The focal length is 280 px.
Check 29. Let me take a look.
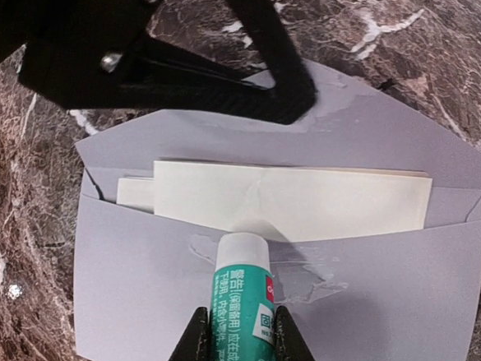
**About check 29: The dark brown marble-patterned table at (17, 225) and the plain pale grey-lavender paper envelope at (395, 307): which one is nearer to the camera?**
the plain pale grey-lavender paper envelope

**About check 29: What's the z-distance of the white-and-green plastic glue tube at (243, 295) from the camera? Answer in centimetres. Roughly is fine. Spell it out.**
nine centimetres

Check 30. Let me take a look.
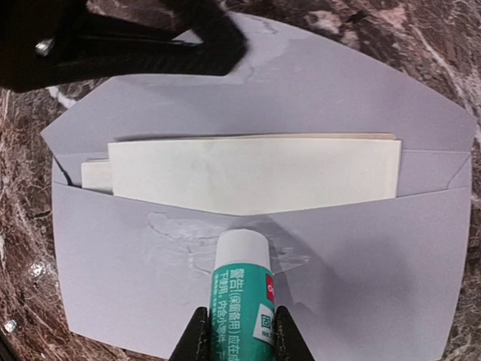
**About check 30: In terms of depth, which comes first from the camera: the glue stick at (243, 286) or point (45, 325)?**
the glue stick at (243, 286)

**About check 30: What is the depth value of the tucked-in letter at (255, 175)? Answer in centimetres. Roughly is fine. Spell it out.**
twelve centimetres

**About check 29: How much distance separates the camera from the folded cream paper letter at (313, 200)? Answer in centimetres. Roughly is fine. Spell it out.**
twelve centimetres

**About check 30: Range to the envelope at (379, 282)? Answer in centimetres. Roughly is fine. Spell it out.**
eleven centimetres

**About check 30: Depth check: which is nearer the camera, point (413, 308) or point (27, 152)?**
point (413, 308)

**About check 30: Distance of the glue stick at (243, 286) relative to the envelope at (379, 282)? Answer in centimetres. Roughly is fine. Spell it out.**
seven centimetres

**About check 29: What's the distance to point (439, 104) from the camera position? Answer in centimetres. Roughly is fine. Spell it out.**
twelve centimetres

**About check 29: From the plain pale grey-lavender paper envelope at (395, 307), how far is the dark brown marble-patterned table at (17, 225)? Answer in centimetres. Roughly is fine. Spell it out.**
twenty-two centimetres

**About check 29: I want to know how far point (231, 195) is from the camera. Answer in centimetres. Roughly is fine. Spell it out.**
twelve centimetres

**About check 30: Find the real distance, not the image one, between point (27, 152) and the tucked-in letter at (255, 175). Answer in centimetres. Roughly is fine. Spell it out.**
fifteen centimetres

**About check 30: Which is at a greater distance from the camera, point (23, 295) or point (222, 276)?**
point (23, 295)

